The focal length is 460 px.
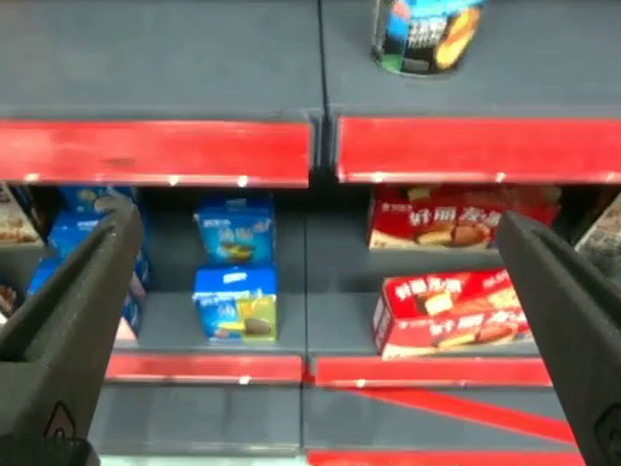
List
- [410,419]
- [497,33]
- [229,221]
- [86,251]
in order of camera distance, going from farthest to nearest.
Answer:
[410,419] → [229,221] → [497,33] → [86,251]

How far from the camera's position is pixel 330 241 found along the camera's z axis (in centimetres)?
77.9

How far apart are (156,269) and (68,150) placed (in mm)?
459

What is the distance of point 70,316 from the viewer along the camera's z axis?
83 millimetres

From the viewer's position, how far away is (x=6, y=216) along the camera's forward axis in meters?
0.67

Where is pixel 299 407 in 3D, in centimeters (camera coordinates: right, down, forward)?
(-2.6, 38.1, 100.6)

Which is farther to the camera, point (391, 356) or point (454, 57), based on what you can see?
point (391, 356)

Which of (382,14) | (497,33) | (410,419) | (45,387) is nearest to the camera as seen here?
(45,387)

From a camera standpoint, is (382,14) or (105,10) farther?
(105,10)

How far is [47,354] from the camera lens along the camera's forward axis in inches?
2.98

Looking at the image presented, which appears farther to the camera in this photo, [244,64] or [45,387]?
[244,64]

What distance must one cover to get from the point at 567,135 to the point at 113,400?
1004mm

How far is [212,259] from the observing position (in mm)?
689

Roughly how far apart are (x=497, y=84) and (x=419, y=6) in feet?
0.27

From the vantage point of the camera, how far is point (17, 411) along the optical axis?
0.215ft

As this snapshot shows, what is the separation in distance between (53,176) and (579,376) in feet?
1.07

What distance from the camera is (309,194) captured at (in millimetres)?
827

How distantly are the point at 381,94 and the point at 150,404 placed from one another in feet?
3.00

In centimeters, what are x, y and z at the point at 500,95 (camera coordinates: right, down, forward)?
(12.7, -9.2, 31.6)

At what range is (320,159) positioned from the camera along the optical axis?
0.32 metres

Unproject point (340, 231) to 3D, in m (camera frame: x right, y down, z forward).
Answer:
(0.050, -0.002, 0.792)

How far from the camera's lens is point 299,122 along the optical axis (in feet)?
0.99

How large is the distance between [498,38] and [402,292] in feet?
1.05
